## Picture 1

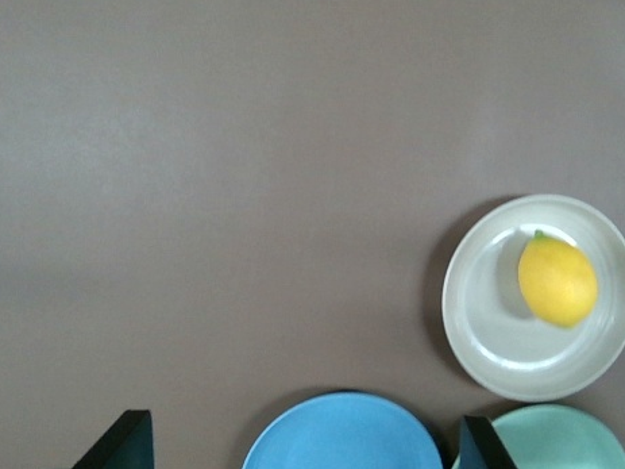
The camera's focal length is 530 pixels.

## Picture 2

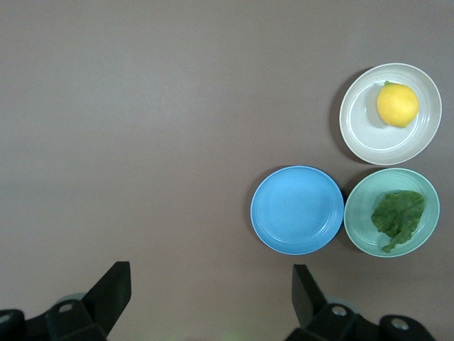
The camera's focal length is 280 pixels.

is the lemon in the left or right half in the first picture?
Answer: right
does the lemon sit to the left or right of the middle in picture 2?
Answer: right
